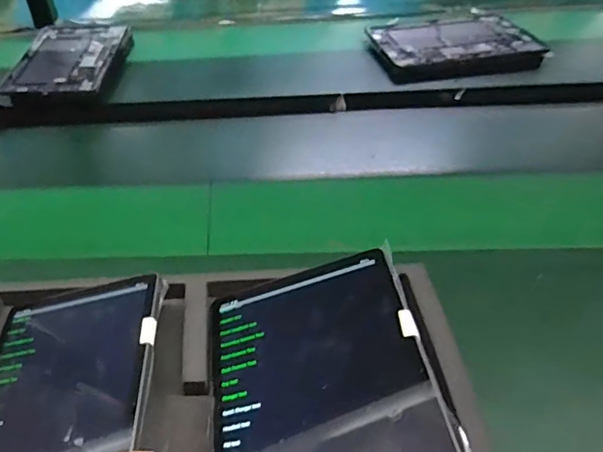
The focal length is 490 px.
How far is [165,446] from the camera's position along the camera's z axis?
36.6 centimetres

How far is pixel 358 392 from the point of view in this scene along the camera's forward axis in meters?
0.355

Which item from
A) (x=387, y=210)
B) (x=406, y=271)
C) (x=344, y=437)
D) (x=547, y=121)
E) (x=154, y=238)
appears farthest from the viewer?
(x=547, y=121)

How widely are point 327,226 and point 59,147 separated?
24.06 inches

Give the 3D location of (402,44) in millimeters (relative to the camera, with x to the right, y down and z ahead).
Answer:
(160, -303, 920)

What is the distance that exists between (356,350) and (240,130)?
46.2 cm

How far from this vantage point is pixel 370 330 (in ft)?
1.273

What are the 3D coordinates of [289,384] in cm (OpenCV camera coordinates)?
(-1.1, 12.4, 37.5)

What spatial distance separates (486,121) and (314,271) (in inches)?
17.09

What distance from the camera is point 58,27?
3.022 feet

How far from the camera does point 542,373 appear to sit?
1.623 feet

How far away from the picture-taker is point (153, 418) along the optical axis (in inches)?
15.29

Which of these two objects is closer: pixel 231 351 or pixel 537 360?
pixel 231 351

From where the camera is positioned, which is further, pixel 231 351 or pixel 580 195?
pixel 580 195

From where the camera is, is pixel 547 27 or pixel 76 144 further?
pixel 547 27

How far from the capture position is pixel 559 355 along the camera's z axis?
50.0cm

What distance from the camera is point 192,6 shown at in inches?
44.36

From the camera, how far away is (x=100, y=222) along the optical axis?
55.9 cm

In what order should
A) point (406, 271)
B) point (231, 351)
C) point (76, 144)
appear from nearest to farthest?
point (231, 351)
point (406, 271)
point (76, 144)

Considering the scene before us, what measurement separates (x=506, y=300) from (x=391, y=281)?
0.552 feet

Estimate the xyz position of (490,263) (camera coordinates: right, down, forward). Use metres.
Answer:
(0.184, 0.043, 0.542)

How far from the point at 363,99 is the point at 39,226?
0.502 metres

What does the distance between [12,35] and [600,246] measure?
1105mm
